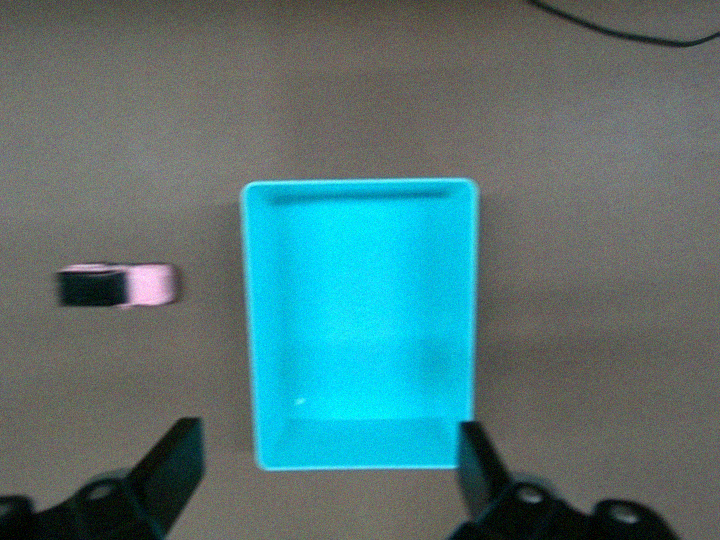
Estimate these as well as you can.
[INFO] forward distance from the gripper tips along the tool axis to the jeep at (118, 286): 0.348 m
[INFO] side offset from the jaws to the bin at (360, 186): right by 0.011 m
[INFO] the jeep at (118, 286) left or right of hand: left
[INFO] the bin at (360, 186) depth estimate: 0.462 m
